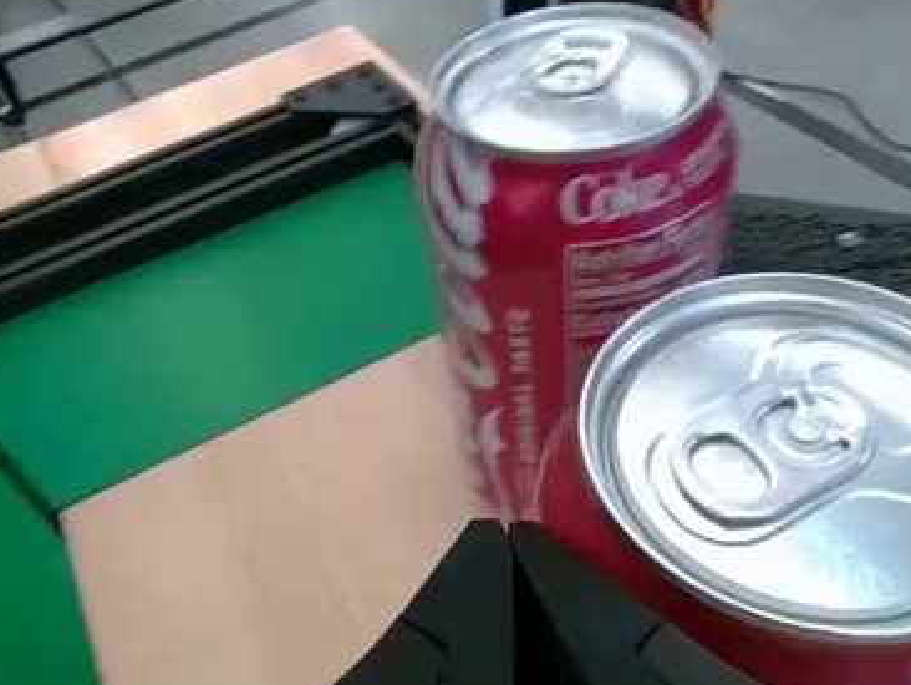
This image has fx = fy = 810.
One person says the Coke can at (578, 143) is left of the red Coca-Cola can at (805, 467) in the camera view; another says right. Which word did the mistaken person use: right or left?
right
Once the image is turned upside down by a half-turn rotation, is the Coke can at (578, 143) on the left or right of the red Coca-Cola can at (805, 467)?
right
